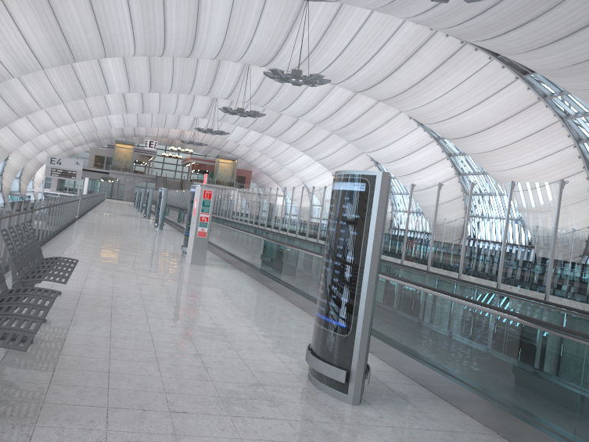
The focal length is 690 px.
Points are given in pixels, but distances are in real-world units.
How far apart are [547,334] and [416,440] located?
122 centimetres

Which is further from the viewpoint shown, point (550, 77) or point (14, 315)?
point (550, 77)

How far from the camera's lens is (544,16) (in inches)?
1195

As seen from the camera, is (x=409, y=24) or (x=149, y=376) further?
(x=409, y=24)

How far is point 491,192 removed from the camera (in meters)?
9.02

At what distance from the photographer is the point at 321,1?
40.8 m

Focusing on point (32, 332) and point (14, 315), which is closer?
point (32, 332)

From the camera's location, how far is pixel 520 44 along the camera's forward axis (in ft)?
110

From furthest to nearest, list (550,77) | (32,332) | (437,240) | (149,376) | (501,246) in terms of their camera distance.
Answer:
(550,77) > (437,240) > (501,246) > (149,376) > (32,332)

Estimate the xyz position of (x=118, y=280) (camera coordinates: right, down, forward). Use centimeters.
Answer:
(-288, 97, 1127)

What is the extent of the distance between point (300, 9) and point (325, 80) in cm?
524

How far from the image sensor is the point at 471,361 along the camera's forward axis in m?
6.08

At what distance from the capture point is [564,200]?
7571 mm

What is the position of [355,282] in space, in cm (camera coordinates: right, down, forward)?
(49, 50, 568)

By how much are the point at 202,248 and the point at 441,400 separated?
1049 cm

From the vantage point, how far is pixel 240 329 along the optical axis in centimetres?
830

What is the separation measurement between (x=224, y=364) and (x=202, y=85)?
59.3 meters

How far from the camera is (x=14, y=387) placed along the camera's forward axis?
4.76m

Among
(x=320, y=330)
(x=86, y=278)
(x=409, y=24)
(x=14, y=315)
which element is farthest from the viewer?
(x=409, y=24)

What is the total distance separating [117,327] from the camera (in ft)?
24.2

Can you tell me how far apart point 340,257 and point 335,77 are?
45268 mm

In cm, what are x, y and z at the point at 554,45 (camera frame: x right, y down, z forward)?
(1212, -817, 3252)

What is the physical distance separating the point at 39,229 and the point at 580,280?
1191 centimetres
